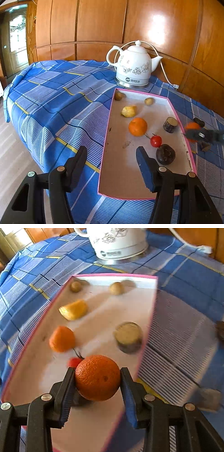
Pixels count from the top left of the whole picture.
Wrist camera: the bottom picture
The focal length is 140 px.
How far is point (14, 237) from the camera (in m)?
2.841
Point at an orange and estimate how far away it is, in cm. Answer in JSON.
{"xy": [98, 377], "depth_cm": 10.0}
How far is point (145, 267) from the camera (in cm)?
28.5
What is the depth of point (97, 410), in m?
0.164
